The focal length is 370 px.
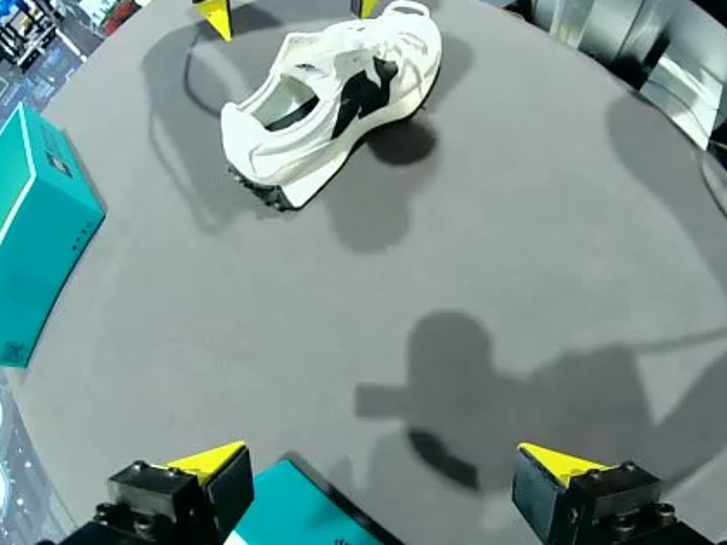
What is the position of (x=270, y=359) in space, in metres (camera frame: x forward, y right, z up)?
(0.328, -0.088, -0.078)

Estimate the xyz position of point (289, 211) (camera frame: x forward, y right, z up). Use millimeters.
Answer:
(367, -75, 63)

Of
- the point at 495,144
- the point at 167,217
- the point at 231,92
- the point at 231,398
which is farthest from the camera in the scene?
the point at 231,92

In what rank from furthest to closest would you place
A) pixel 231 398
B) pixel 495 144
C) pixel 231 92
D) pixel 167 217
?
pixel 231 92 → pixel 167 217 → pixel 495 144 → pixel 231 398

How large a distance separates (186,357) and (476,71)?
18.18 inches

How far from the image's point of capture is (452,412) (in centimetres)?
28.9

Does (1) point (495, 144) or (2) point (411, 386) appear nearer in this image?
(2) point (411, 386)

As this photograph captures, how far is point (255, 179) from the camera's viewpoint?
312mm

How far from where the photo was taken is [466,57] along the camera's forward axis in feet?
1.299

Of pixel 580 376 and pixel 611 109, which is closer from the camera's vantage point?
pixel 580 376

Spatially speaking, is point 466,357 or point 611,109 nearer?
point 466,357

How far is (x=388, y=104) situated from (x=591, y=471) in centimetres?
36.6

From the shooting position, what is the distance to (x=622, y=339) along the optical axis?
279 mm

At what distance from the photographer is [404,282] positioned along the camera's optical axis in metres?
0.328

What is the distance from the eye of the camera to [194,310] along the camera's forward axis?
1.167ft

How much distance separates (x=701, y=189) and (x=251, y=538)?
574mm

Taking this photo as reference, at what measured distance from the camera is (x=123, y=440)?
331 millimetres

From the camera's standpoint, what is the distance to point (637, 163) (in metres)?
0.324

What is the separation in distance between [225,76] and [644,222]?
1.860 ft

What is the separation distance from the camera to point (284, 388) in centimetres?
31.8

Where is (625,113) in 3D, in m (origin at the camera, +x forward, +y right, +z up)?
(0.345, 0.319, 0.217)

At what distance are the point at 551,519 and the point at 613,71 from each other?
3.091 feet

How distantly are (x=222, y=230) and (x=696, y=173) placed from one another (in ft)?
1.896
